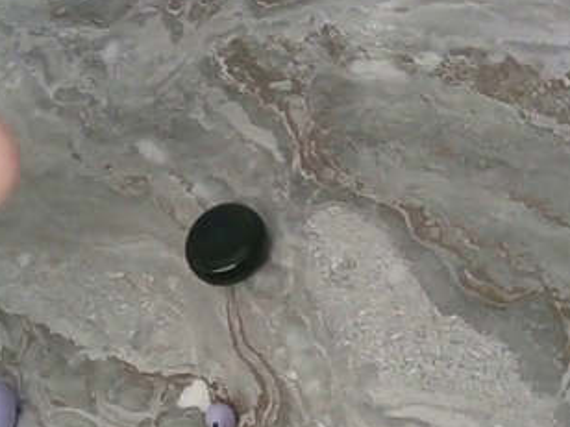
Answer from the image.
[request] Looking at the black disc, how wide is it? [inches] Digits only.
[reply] 2.0
